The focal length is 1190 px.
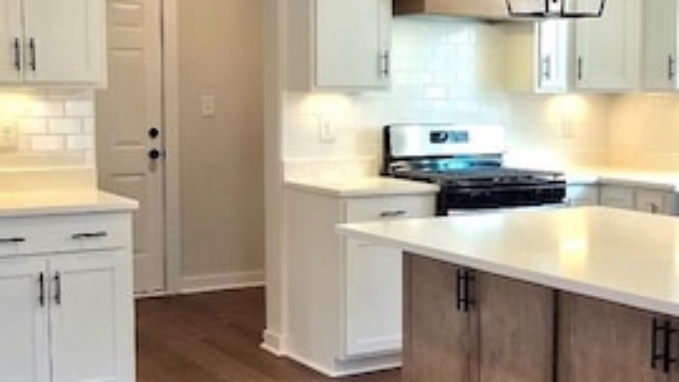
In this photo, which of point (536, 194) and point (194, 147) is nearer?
point (536, 194)

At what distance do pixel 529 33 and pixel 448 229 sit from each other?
2889 mm

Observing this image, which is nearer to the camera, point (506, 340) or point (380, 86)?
point (506, 340)

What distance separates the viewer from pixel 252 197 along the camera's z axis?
810 cm

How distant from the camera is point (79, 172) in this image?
5549mm

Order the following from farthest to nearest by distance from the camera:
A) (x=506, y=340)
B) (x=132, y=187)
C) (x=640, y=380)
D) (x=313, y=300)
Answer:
1. (x=132, y=187)
2. (x=313, y=300)
3. (x=506, y=340)
4. (x=640, y=380)

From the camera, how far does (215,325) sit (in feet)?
22.6

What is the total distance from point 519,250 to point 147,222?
15.5ft

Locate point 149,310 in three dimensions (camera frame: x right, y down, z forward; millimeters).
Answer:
(-1137, 729, 7378)

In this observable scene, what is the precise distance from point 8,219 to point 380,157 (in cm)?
215

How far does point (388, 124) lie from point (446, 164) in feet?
1.26

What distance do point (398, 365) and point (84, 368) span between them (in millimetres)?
1563

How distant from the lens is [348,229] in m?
3.84

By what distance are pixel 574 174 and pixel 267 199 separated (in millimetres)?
1645

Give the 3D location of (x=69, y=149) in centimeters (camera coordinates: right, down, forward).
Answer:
(-119, -18, 554)

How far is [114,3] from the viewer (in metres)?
7.58

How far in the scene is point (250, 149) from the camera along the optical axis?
317 inches

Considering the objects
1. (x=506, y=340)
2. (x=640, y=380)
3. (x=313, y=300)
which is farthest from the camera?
(x=313, y=300)

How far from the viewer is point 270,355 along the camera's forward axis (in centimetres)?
612

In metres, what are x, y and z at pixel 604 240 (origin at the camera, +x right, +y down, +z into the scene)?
(0.81, 0.15, 3.58)

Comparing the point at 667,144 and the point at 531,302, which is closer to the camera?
the point at 531,302

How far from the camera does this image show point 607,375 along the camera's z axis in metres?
3.11

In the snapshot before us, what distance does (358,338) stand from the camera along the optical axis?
18.3 feet
